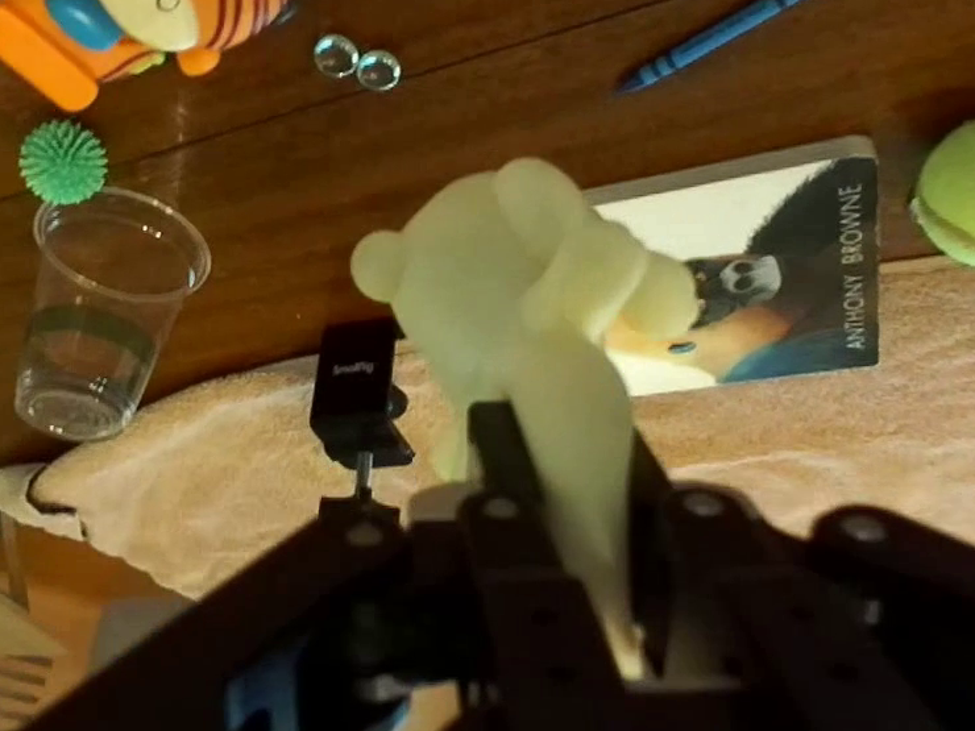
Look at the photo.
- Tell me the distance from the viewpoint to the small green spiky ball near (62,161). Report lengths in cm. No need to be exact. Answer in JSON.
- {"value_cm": 44}
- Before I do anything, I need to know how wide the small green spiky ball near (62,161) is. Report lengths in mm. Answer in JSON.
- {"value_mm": 39}
